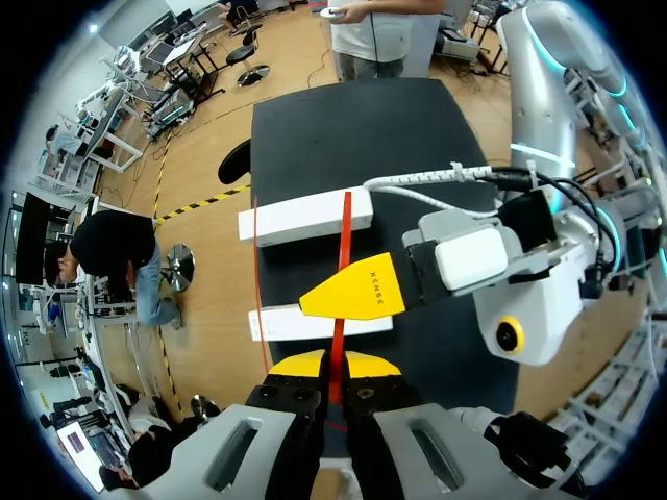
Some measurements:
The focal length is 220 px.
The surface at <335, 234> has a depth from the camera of 0.5 meters.
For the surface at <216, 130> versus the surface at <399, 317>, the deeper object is the surface at <216, 130>.
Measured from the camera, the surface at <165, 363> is 1.4 meters away.
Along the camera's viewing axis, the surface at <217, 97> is 1.6 meters out.
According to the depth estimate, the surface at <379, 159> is 0.5 meters from the camera.
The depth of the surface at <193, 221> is 1.4 meters.
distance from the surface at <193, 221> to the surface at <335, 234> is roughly 1.5 meters
